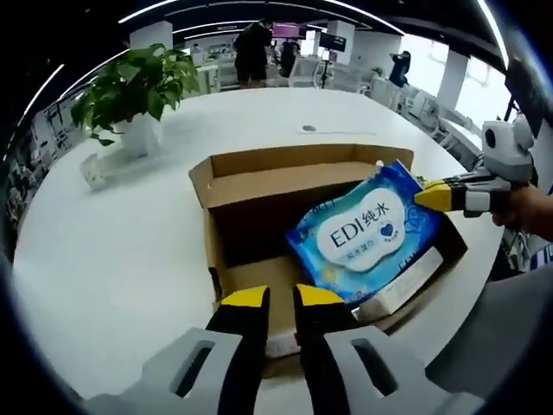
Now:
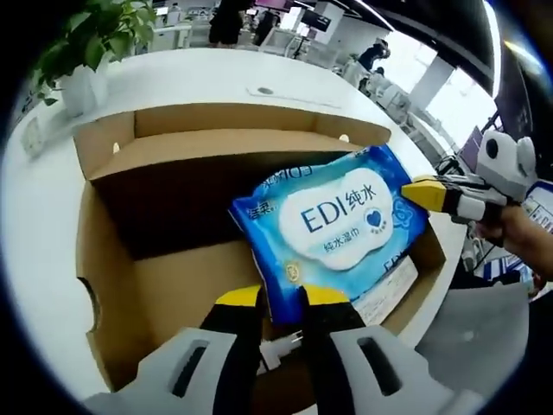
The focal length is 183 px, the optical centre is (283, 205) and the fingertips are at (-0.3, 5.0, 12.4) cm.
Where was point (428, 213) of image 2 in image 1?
[444, 214]
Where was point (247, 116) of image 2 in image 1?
[296, 156]
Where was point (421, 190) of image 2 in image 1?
[430, 195]
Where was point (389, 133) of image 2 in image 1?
[413, 154]
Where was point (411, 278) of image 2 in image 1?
[436, 265]
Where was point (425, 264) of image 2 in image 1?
[449, 254]
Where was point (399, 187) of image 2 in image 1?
[412, 196]
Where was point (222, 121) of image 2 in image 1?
[276, 162]
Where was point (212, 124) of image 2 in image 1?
[269, 165]
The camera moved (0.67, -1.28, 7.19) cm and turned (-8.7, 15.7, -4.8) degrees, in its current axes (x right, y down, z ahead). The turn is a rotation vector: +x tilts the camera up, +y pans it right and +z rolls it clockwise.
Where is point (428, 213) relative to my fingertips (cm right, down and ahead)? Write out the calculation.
Same point in image 1: (444, 214)
Lens distortion: too large to triangulate
Depth ~ 15.1 cm
Right of the camera ~ 15.6 cm
Down from the camera ~ 0.9 cm
Offset = (right, down, depth) - fingertips = (15.6, 0.9, 15.1) - (-0.3, 5.0, 12.4) = (15.9, -4.1, 2.7) cm
Would closing now pinch that exact spot? no
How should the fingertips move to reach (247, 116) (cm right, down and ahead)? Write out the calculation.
Same point in image 1: (296, 156)
Lens distortion: small
Corrected for the turn = (296, 156) rotated by (8.7, -15.7, 4.8) degrees = (250, 123)
Shift in y = 123 - 116 = 7 px, too small to triangulate
Depth ~ 24.5 cm
Right of the camera ~ -5.3 cm
Down from the camera ~ -13.2 cm
Offset = (right, down, depth) - fingertips = (-5.3, -13.2, 24.5) - (-0.3, 5.0, 12.4) = (-5.0, -18.2, 12.1) cm
Would closing now pinch that exact spot? no
